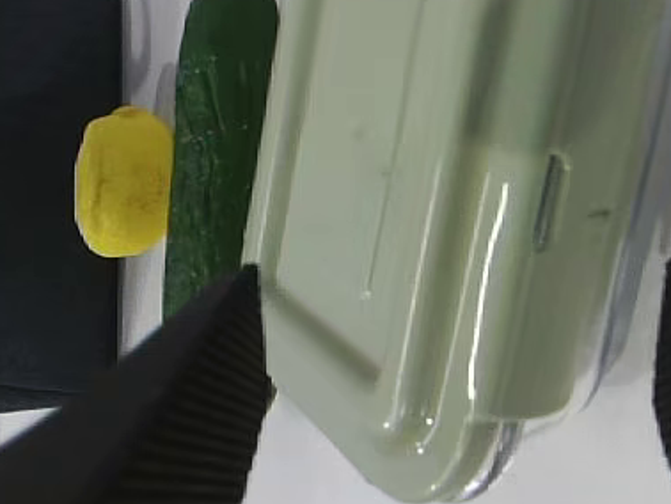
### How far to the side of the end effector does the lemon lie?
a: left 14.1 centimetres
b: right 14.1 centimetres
a

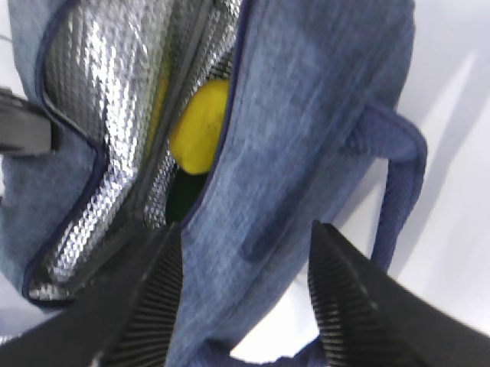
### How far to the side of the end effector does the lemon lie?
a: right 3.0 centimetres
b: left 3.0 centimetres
b

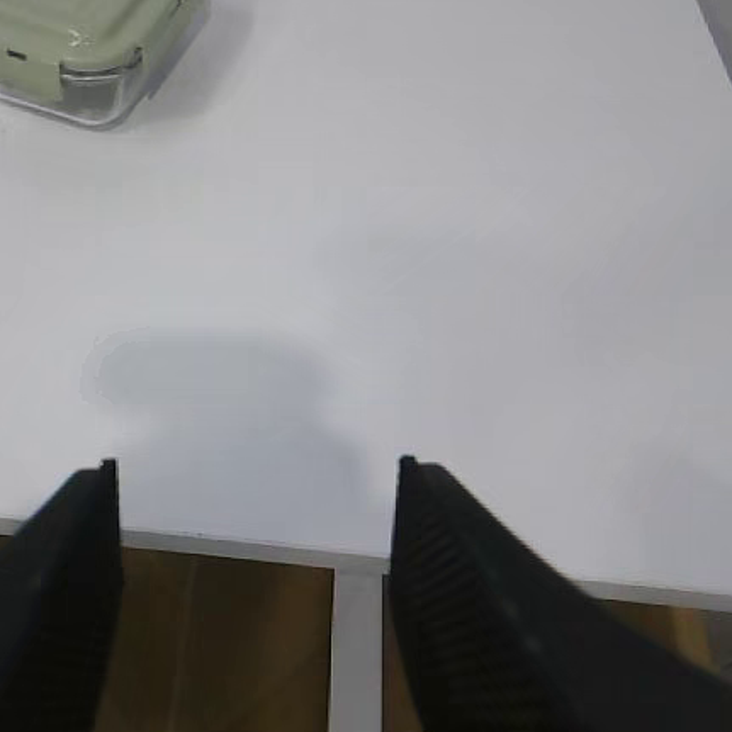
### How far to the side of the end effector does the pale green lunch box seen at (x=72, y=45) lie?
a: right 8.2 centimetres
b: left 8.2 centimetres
b

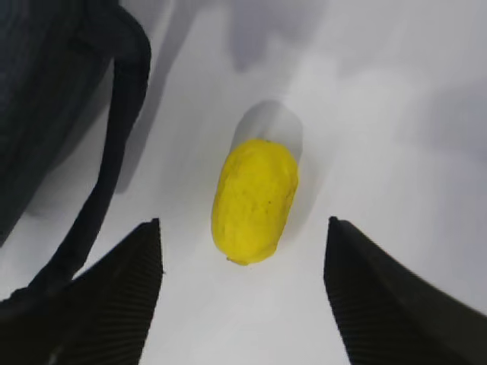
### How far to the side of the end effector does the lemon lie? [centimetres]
right 1.0 centimetres

